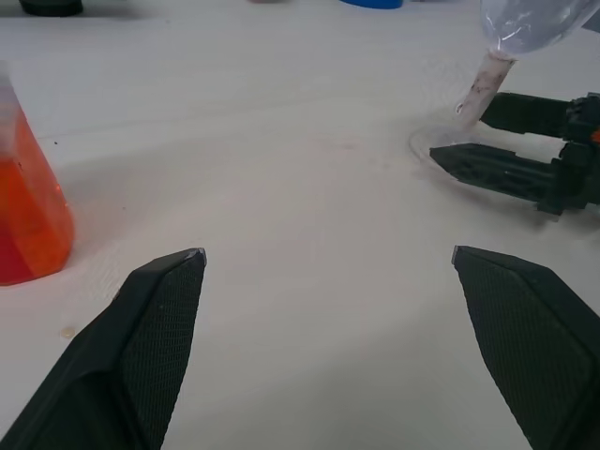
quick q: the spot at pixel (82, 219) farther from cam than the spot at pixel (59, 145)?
no

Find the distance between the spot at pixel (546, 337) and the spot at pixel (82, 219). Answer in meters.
around 0.219 m

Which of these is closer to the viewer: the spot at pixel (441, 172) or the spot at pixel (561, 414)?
the spot at pixel (561, 414)

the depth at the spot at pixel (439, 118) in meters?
around 0.332 m

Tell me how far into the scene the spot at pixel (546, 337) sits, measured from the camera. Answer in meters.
around 0.066 m

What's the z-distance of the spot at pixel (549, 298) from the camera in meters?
around 0.068 m

